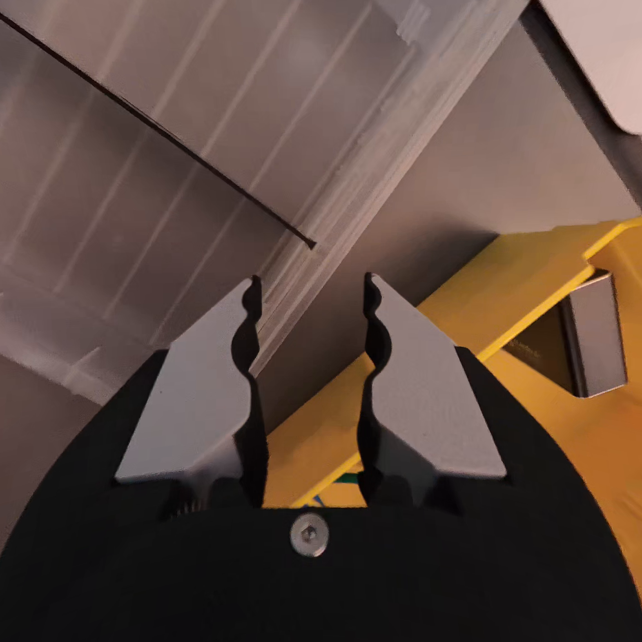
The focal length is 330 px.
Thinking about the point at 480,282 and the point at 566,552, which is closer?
the point at 566,552

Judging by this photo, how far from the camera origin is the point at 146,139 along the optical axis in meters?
0.19

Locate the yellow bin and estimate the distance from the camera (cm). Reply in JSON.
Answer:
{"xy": [474, 304], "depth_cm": 18.2}

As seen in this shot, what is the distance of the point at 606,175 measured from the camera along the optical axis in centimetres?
22.7

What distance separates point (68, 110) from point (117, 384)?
0.591 ft

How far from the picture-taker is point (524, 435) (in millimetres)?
72

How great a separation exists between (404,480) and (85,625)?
50mm

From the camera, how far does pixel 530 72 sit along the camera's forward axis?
20.2 cm

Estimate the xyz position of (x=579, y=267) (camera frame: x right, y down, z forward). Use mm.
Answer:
(108, -23, 140)

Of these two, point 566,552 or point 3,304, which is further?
point 3,304

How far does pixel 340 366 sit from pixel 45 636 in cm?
21.8

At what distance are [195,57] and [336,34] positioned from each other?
84mm

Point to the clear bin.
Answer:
(177, 83)

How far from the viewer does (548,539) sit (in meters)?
0.06

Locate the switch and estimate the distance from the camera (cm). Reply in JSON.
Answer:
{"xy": [593, 337], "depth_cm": 16.5}

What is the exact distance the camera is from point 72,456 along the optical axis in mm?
66

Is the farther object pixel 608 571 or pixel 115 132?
pixel 115 132

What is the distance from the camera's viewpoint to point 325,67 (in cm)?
19.1

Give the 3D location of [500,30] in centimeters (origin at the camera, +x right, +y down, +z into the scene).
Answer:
(10.3, -16.9, 18.4)

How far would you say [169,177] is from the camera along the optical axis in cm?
20.2
